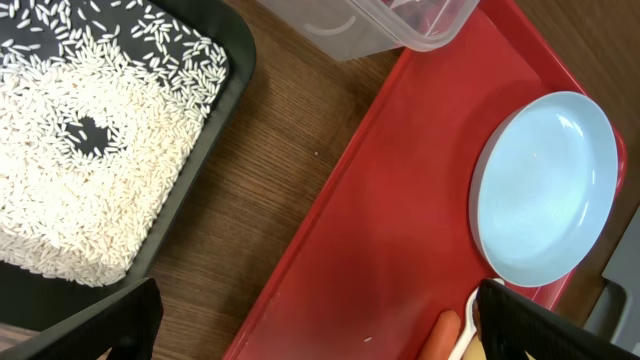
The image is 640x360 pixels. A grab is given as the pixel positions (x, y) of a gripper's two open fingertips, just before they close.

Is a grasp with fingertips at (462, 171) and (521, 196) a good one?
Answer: Yes

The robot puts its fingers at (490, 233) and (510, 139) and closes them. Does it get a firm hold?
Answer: No

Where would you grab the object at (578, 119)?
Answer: [[463, 187], [532, 187]]

